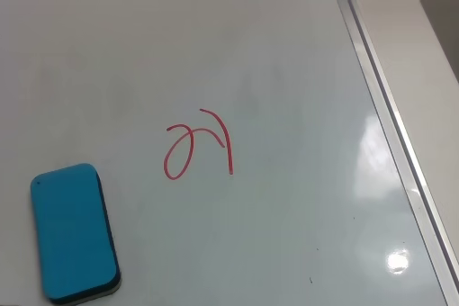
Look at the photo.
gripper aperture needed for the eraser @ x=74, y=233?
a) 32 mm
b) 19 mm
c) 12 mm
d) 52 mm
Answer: d
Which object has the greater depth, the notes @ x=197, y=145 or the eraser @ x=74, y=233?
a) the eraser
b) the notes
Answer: b
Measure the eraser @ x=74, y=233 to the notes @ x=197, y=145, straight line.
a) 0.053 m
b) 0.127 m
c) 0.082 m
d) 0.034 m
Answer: b
